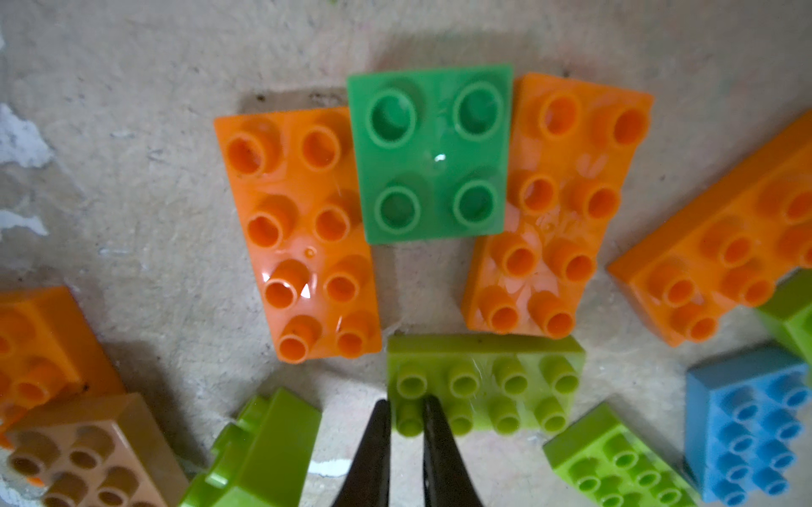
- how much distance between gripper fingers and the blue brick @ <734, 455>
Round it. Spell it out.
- thirteen centimetres
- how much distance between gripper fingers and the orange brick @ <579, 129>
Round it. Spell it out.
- nine centimetres
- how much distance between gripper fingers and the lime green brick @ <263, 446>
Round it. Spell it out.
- four centimetres
